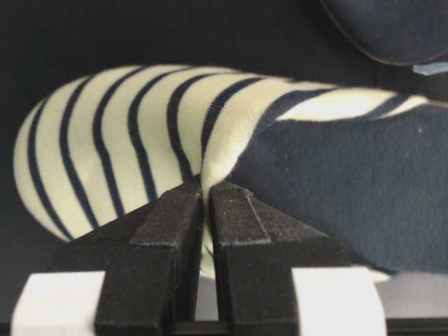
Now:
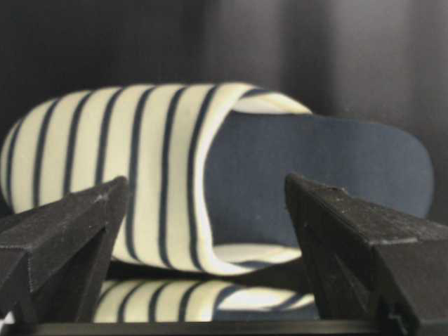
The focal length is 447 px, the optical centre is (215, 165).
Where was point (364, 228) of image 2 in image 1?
on the gripper
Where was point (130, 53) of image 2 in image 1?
out of view
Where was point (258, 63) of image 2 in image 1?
out of view
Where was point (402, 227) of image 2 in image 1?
on the gripper
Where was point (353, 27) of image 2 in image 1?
out of view
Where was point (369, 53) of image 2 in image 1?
out of view
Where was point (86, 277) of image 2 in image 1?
on the gripper
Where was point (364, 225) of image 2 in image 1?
on the gripper
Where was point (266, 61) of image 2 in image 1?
out of view
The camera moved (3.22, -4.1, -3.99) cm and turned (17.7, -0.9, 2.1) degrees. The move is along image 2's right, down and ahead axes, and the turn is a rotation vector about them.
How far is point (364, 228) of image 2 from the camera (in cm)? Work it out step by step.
In image 1: it moves with the camera, so can't triangulate
Depth by eye ≈ 9.6 cm
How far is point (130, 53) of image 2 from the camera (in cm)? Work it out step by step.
In image 1: out of view, so can't triangulate
Depth by eye ≈ 28.5 cm
